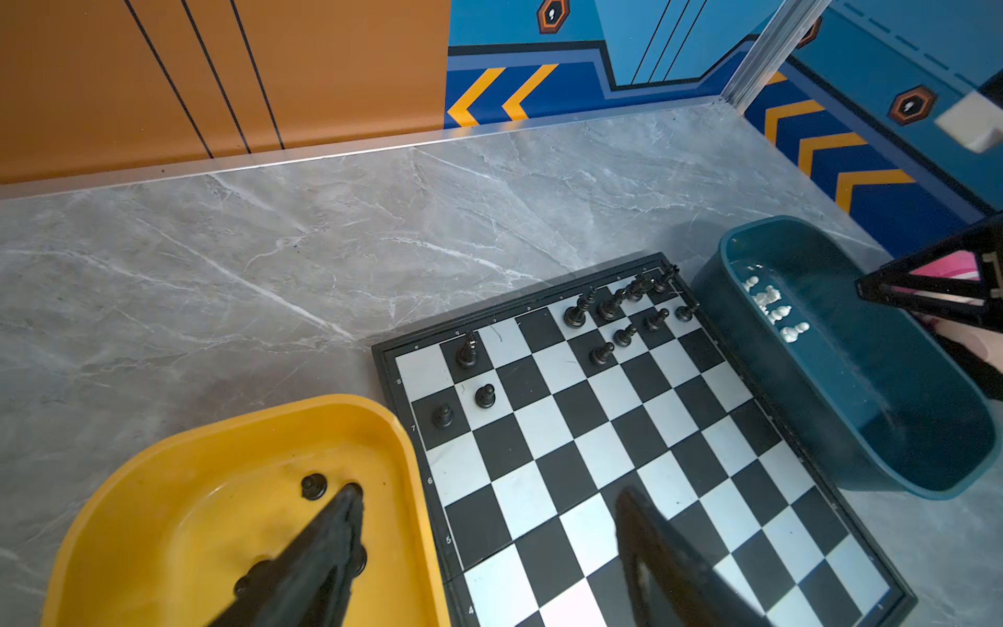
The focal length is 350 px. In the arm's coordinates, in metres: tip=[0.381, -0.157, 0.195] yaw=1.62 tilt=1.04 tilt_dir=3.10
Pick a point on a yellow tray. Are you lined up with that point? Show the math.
Yellow tray: at (203, 508)
Where the gripper would land, going straight down: (445, 531)
Gap right in the picture ≈ -0.154 m
Gap up in the picture ≈ 0.013 m
Picture right, in the arm's axes = (cos(yaw), sin(yaw)) = (cos(1.62), sin(1.62)) = (-0.049, 0.999)
Picture up, in the arm's axes = (-sin(yaw), cos(yaw)) = (-0.999, -0.049)
Move = gap right * picture right + gap up * picture up = -0.154 * (-0.049, 0.999) + 0.013 * (-0.999, -0.049) = (-0.005, -0.154) m
Goal = tip + move = (0.381, -0.157) + (-0.005, -0.154) = (0.376, -0.311) m
Length of the move = sqrt((-0.005)^2 + (-0.154)^2) = 0.154 m
Lined up (within 0.02 m)? 0.154 >= 0.02, so no
